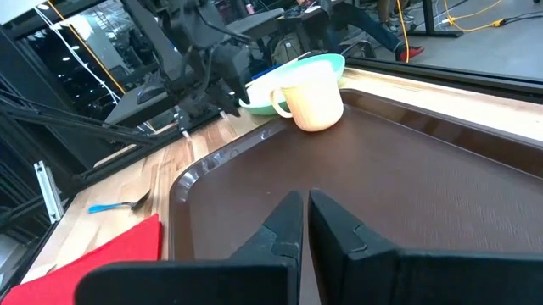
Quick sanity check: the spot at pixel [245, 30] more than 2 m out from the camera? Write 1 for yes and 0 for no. 0
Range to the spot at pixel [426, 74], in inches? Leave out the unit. 17.9
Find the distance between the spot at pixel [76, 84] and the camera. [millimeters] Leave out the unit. 3305
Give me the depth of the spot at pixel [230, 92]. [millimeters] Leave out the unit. 588
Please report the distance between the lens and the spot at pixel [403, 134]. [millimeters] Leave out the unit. 362
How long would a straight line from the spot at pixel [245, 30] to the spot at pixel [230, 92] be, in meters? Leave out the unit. 0.528
